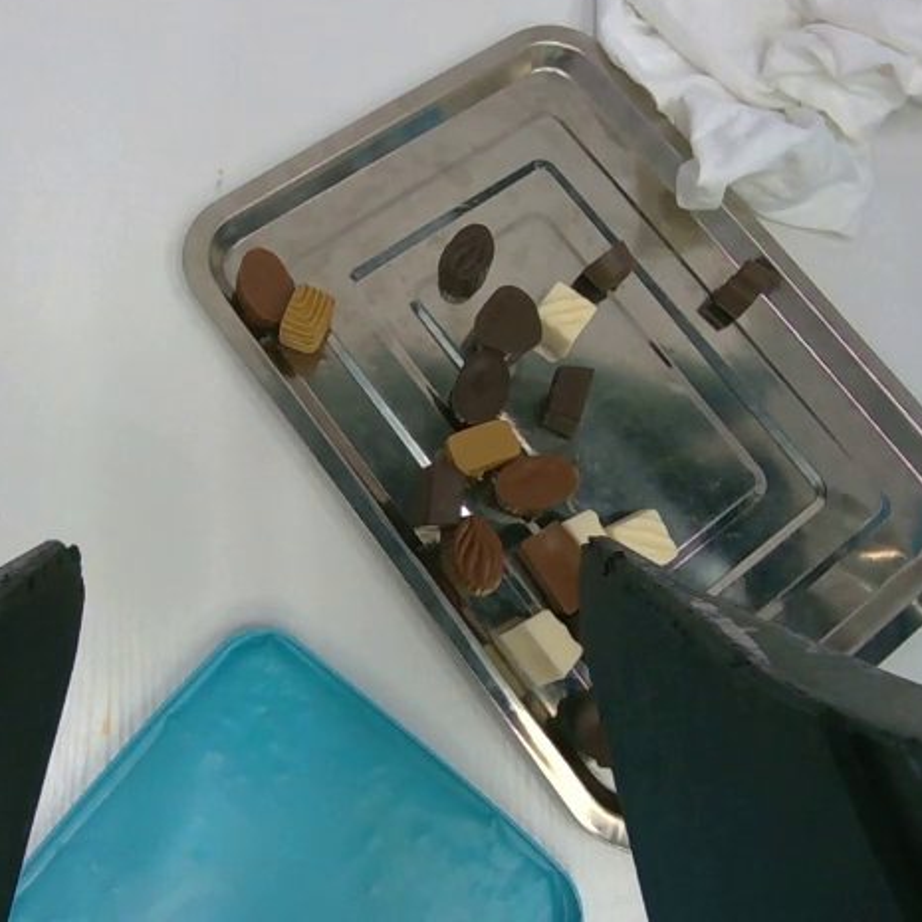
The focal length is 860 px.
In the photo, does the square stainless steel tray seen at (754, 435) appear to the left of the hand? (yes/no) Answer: no
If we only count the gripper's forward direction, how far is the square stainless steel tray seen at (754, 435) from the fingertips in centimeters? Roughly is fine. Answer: Estimated 18 cm.
